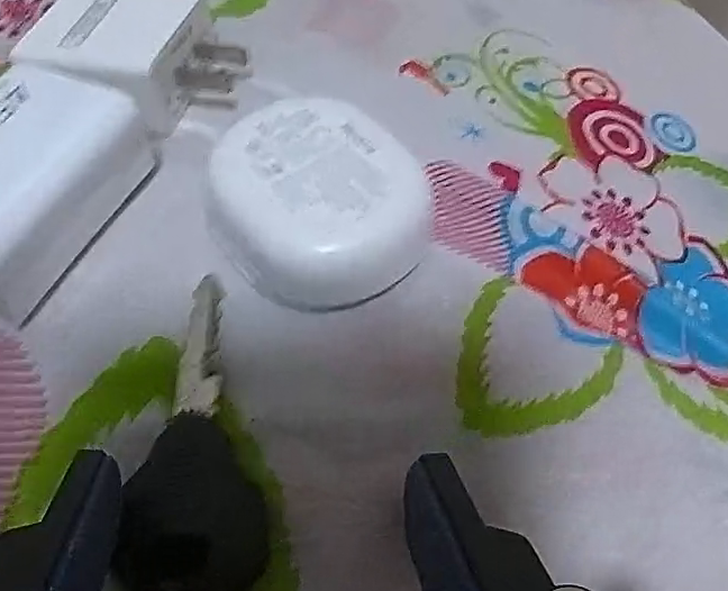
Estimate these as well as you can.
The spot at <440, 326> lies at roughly 15 cm from the camera.
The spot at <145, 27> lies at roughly 17 cm from the camera.
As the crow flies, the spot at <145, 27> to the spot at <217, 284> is 8 cm.
